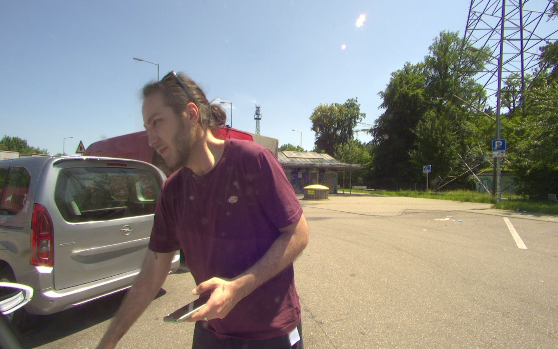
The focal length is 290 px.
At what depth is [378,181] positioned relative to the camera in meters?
57.6

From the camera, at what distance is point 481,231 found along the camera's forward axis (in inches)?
342

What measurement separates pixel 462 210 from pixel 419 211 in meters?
2.23

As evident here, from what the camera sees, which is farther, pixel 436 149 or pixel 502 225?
pixel 436 149

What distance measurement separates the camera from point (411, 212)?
14.4 meters

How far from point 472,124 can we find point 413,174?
13.9 meters

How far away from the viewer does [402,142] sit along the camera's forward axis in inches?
1911

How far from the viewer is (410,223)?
10.6 meters

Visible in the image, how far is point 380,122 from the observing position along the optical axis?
172ft

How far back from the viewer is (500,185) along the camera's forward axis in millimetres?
35009

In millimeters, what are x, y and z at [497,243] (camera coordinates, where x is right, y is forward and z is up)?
(5424, 7076, -1509)

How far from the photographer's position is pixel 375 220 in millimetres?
11266

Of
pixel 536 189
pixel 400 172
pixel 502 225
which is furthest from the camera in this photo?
pixel 400 172

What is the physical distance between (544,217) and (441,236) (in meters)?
7.58

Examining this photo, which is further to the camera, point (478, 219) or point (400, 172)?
point (400, 172)

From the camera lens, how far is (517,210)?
14357mm

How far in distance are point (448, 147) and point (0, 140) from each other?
90.2 m

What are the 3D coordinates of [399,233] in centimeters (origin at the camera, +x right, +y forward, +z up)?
(359, 854, -153)

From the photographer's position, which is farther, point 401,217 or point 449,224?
point 401,217

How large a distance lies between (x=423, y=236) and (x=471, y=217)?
6189 millimetres

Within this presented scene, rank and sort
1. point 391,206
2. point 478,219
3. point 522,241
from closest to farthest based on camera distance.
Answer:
point 522,241 < point 478,219 < point 391,206

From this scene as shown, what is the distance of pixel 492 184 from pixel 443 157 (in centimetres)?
1066

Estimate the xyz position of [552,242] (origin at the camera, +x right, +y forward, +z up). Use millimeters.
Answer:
(6741, 7036, -1493)
